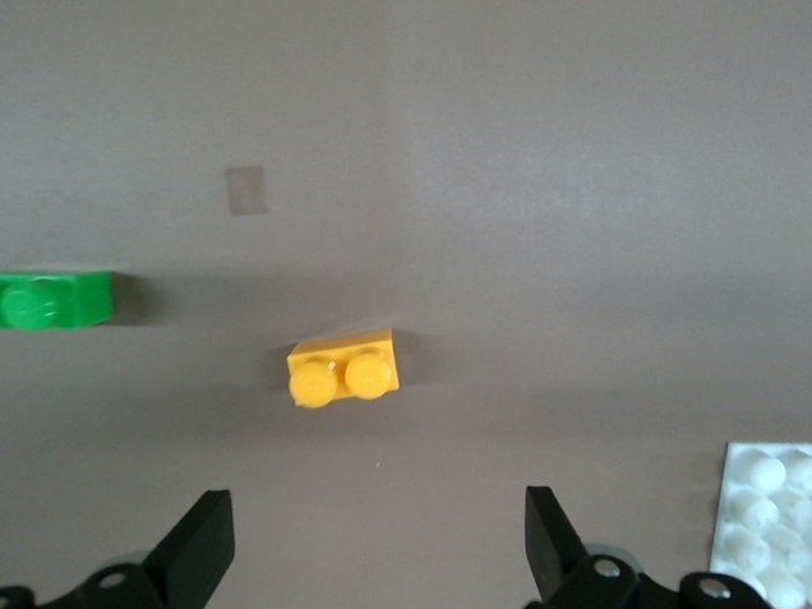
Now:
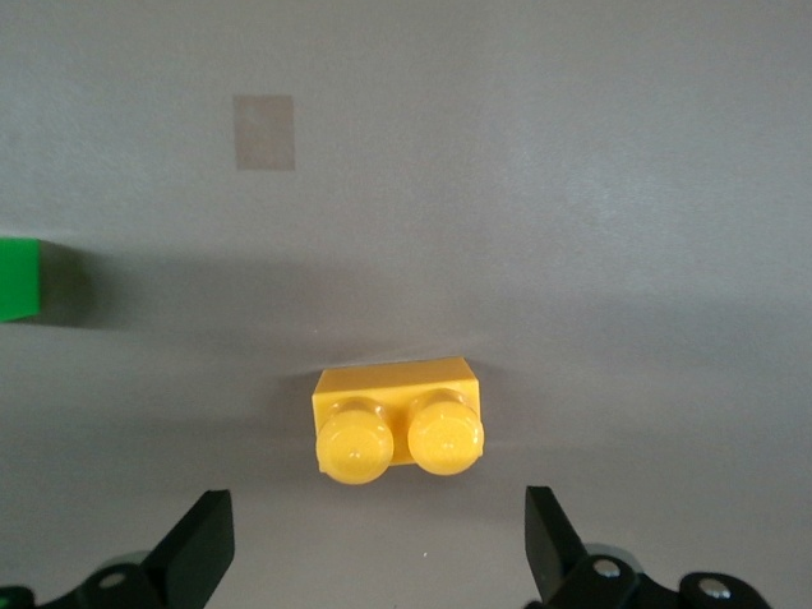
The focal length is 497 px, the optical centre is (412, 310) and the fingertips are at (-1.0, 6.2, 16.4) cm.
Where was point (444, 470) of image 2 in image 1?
[369, 394]
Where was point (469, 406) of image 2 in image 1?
[385, 356]
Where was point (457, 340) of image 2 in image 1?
[387, 317]
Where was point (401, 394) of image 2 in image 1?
[343, 352]
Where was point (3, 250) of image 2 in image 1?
[88, 280]
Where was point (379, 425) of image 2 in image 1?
[329, 371]
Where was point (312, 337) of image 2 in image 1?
[289, 321]
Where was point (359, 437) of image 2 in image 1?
[315, 378]
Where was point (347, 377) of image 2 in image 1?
[312, 345]
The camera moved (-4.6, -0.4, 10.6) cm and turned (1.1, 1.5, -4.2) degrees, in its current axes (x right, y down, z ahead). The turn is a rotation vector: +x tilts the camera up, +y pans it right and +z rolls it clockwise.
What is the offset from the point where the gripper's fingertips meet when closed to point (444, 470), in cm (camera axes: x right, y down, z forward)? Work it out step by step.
In image 1: (369, 394)
Lens distortion: small
Corrected for the turn = (369, 394) rotated by (-1.1, -1.5, 4.2) degrees = (349, 400)
Parallax in x = 349 - 444 = -95 px
Pixels from centre = 349 - 412 = -63 px
Depth = (focal length · move right - pixels from centre · move ahead) / parallax = (497 · (-4.6) - (-63) · 10.6) / (-95) = (-2286.2 - (-667.8)) / (-95) = -1618.4 / (-95) = 17.0 cm
Right of the camera = (x - centre x) · depth / focal length = (444 - 412) · 17.0 / 497 = 1.1 cm
Down from the camera = (y - centre y) · depth / focal length = (470 - 310) · 17.0 / 497 = 5.5 cm
Offset = (right, down, depth) - fingertips = (1.1, 5.5, 17.0) - (-1.0, 6.2, 16.4) = (2.1, -0.7, 0.6) cm
Would the fingertips close on that exact spot? maybe
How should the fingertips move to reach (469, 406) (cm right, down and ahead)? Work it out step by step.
In image 1: (385, 356)
Lens distortion: small
Corrected for the turn = (385, 356) rotated by (-1.1, -1.5, 4.2) degrees = (368, 363)
Parallax in x = 368 - 469 = -101 px
Pixels from centre = 368 - 412 = -44 px
Depth = (focal length · move right - pixels from centre · move ahead) / parallax = (497 · (-4.6) - (-44) · 10.6) / (-101) = (-2286.2 - (-466.4)) / (-101) = -1819.8 / (-101) = 18.0 cm
Right of the camera = (x - centre x) · depth / focal length = (469 - 412) · 18.0 / 497 = 2.1 cm
Down from the camera = (y - centre y) · depth / focal length = (406 - 310) · 18.0 / 497 = 3.5 cm
Offset = (right, down, depth) - fingertips = (2.1, 3.5, 18.0) - (-1.0, 6.2, 16.4) = (3.1, -2.7, 1.6) cm
Would the fingertips close on that exact spot? no
